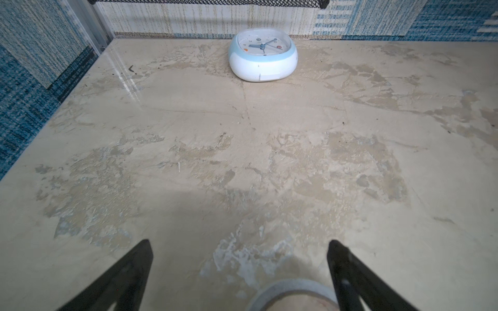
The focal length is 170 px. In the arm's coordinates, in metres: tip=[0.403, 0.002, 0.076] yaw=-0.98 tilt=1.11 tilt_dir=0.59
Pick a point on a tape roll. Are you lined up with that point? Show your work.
Tape roll: at (291, 290)
Going straight down, the gripper lands at: (241, 262)
Gap right in the image ≈ 0.035 m
Gap up in the image ≈ -0.018 m
Image right, in the arm's axes = (cos(yaw), sin(yaw)) = (cos(-0.98), sin(-0.98)) = (0.557, -0.830)
Image up, in the arm's axes = (-sin(yaw), cos(yaw)) = (0.830, 0.557)
Move = gap right × image right + gap up × image up = 0.035 × (0.557, -0.830) + (-0.018) × (0.830, 0.557) = (0.005, -0.039) m
Goal = tip + move = (0.403, 0.002) + (0.005, -0.039) = (0.408, -0.037) m
Distance to move = √(0.005² + (-0.039)²) = 0.039 m
Lined up (within 0.02 m)? 0.039 ≥ 0.02, so no
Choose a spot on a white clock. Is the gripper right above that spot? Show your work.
White clock: at (262, 57)
Going straight down, the gripper lands at: (241, 262)
Gap right in the image ≈ 0.032 m
Gap up in the image ≈ 0.230 m
Image right, in the arm's axes = (cos(yaw), sin(yaw)) = (cos(-0.98), sin(-0.98)) = (0.557, -0.830)
Image up, in the arm's axes = (-sin(yaw), cos(yaw)) = (0.830, 0.557)
Move = gap right × image right + gap up × image up = 0.032 × (0.557, -0.830) + 0.230 × (0.830, 0.557) = (0.209, 0.102) m
Goal = tip + move = (0.403, 0.002) + (0.209, 0.102) = (0.612, 0.104) m
Distance to move = √(0.209² + 0.102²) = 0.233 m
Lined up (within 0.02 m)? 0.233 ≥ 0.02, so no
